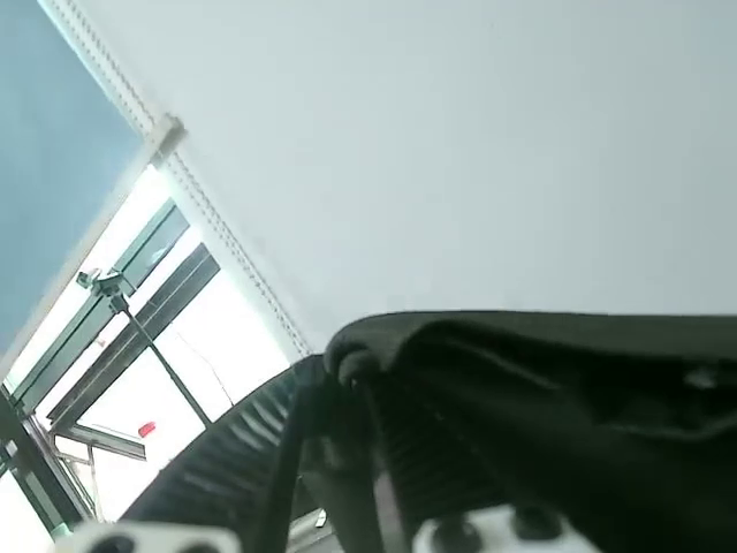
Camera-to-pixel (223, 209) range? I'd estimate 69.4cm.
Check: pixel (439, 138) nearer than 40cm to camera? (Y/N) N.
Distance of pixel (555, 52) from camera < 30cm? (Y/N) N.
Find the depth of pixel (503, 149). That's 53.2cm.
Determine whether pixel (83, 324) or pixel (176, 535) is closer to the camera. Pixel (176, 535) is nearer the lens.
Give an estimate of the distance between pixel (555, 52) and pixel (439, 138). The distance is about 13.5cm.
